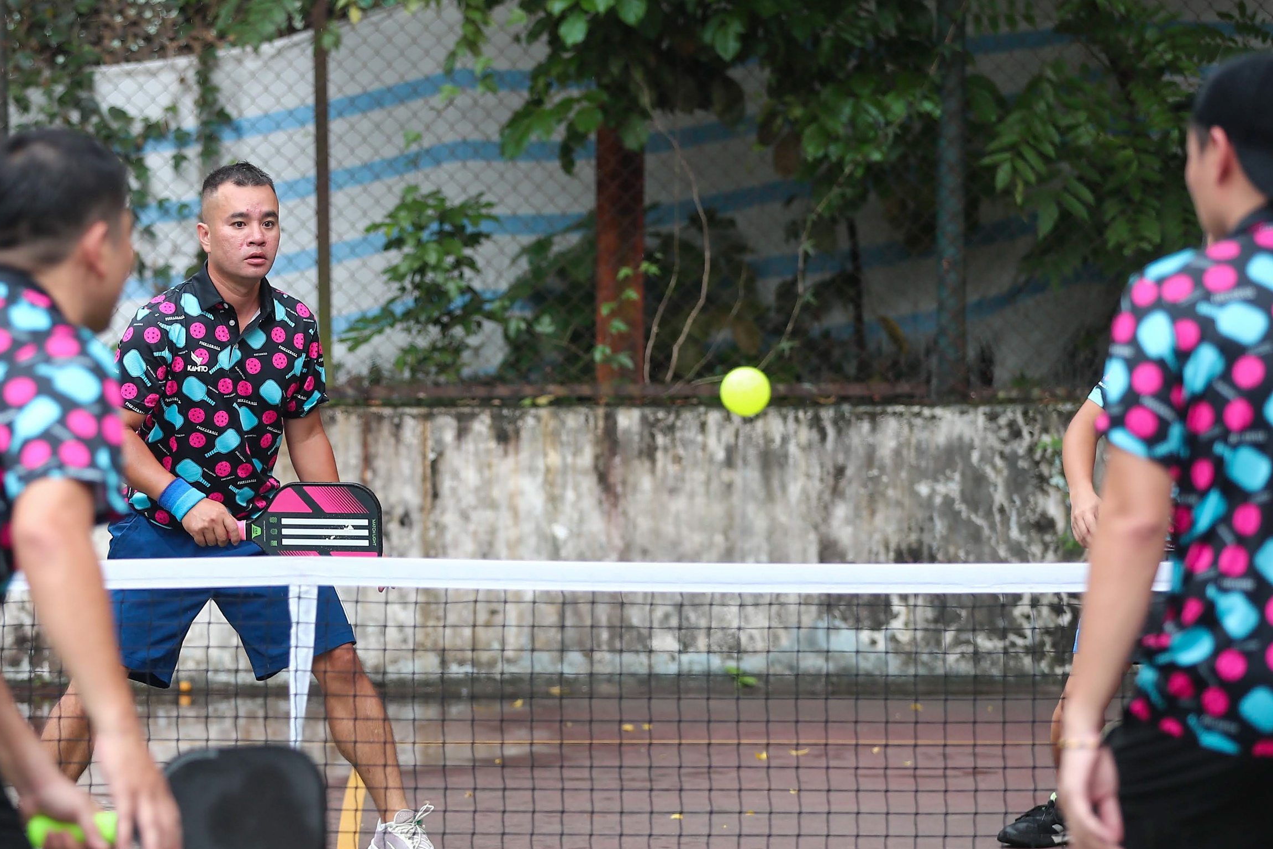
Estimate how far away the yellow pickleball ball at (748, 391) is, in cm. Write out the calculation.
Edges: (719, 392), (771, 391)
Physical span ≈ 25.3 cm
Span in the image = √((771 − 719)² + (392 − 391)²) = 52 px
Focal length ≈ 3030 px
Depth = focal length × physical span / span in the image = 3030 × 25.3 / 52 = 1474.2 cm
